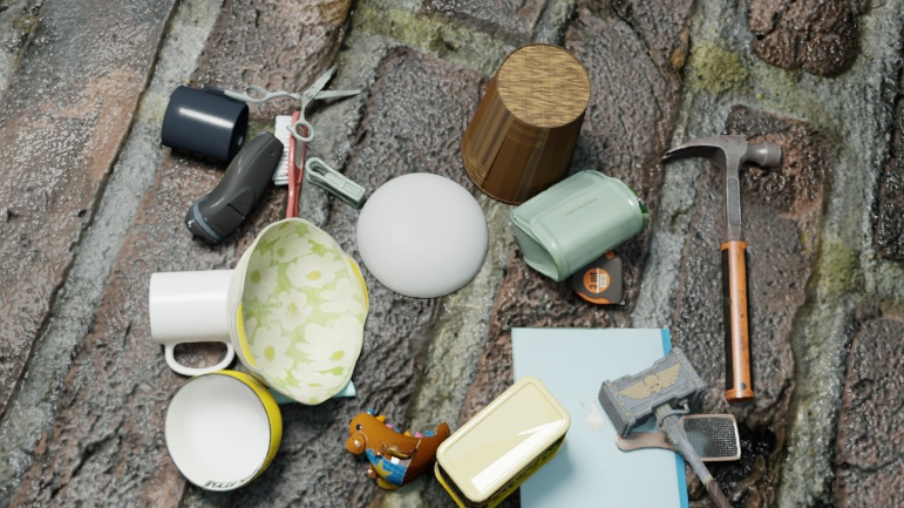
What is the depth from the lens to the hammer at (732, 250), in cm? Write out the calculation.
Edge pixels: (684, 143), (751, 400)
Physical size parallel to the image plane ~ 30.2 cm
Apparent size = sqrt((751 - 684)**2 + (400 - 143)**2) = 266 px
Focal length ~ 1080 px
Distance from the camera = focal length * physical size / apparent size = 1080 * 30.2 / 266 = 122.6 cm
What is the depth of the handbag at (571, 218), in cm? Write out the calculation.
Edge pixels: (523, 259), (632, 190)
Physical size parallel to the image plane ~ 14.1 cm
Apparent size = sqrt((632 - 523)**2 + (259 - 190)**2) = 129 px
Distance from the camera = focal length * physical size / apparent size = 1080 * 14.1 / 129 = 118.0 cm
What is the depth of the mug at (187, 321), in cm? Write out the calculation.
Edge pixels: (191, 271), (192, 376)
Physical size parallel to the image plane ~ 11.0 cm
Apparent size = sqrt((192 - 191)**2 + (376 - 271)**2) = 105 px
Distance from the camera = focal length * physical size / apparent size = 1080 * 11.0 / 105 = 113.1 cm
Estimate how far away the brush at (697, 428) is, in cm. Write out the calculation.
Edge pixels: (615, 439), (739, 439)
Physical size parallel to the image plane ~ 13.1 cm
Apparent size = 739 - 615 = 124 px
Distance from the camera = focal length * physical size / apparent size = 1080 * 13.1 / 124 = 114.1 cm
